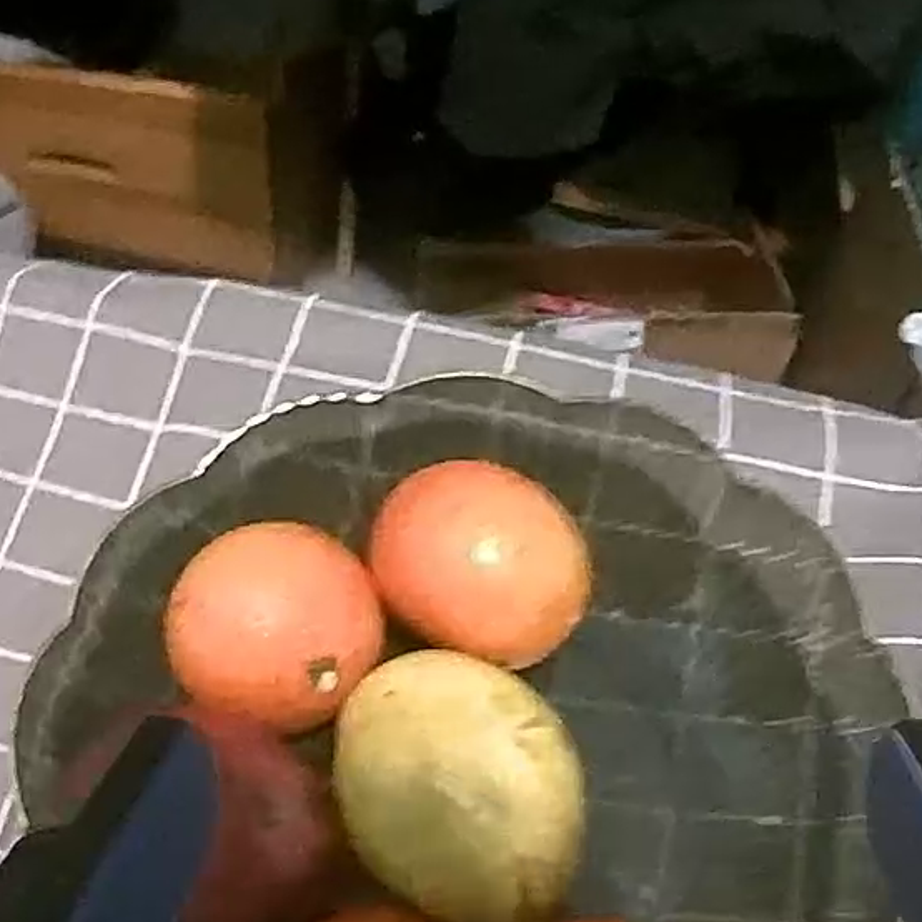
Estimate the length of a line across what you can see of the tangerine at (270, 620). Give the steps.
Real size ≈ 6.0 cm
Endpoints: (173, 587), (376, 657)
Size in pixels = √((376 - 173)² + (657 - 587)²) = 215 px
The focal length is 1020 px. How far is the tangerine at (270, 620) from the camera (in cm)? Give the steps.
Distance from the camera = focal length × real size / size in pixels = 1020 × 6.0 / 215 = 28.5 cm
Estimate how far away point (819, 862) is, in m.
0.277
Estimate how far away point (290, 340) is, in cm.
37.5
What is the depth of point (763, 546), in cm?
33.4
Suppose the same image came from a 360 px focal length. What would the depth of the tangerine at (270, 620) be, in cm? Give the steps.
Distance from the camera = focal length × real size / size in pixels = 360 × 6.0 / 215 = 10.0 cm
